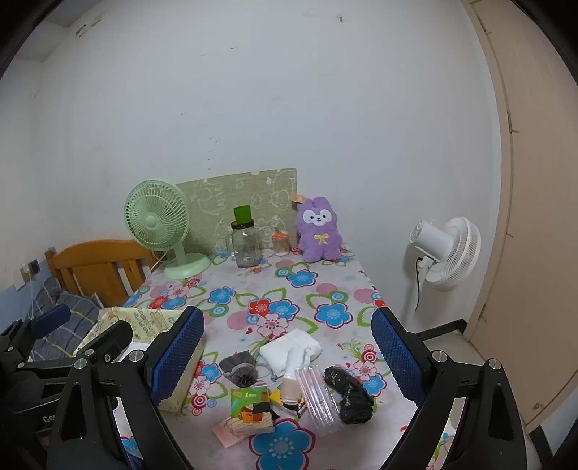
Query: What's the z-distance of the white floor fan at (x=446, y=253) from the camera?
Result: about 63.3 cm
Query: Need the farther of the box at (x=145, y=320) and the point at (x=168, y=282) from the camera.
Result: the point at (x=168, y=282)
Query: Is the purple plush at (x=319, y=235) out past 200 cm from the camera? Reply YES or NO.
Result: NO
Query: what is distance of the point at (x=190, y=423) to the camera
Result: about 22.7 cm
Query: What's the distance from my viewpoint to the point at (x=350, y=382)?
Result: about 24.8 cm
